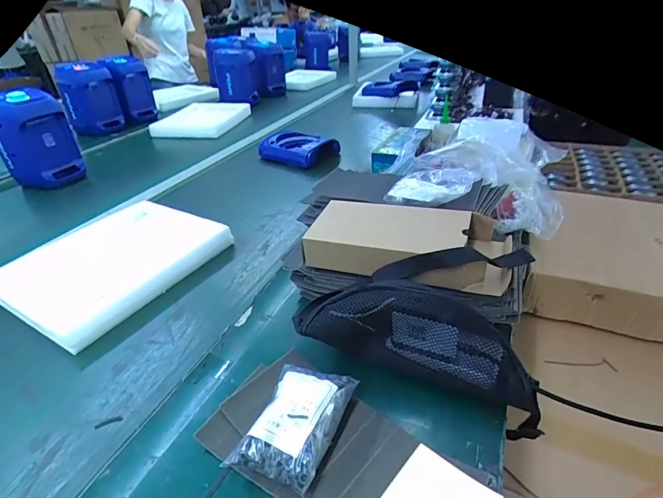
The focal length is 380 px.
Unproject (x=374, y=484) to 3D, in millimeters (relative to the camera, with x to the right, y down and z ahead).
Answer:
(43, 236, 385)

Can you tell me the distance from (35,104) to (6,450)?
0.827m

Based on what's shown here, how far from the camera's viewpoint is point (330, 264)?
1.921ft

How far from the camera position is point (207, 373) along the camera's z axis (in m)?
0.529

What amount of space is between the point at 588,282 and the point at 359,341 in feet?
1.601

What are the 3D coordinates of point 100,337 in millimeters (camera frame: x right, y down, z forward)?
(-364, 139, 607)

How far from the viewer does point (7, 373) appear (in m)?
0.551

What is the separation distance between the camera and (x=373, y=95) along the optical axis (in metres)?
1.430

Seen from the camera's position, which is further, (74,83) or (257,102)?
(257,102)

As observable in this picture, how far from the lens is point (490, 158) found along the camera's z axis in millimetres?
704

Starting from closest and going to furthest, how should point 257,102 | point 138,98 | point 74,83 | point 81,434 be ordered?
point 81,434
point 74,83
point 138,98
point 257,102

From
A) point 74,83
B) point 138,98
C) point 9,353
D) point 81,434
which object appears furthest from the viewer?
point 138,98

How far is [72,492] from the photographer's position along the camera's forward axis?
409 mm

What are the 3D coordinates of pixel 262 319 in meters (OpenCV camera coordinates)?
(-0.110, 0.111, 0.610)

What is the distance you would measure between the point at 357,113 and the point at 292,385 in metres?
1.198

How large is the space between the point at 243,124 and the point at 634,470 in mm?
1503

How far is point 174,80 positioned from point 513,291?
6.004 ft

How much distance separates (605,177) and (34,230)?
1648mm

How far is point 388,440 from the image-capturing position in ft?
1.369

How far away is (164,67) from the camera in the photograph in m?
1.759

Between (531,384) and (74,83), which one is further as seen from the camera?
(74,83)

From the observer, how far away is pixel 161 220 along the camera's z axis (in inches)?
32.75

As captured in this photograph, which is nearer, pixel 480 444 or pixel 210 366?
pixel 480 444
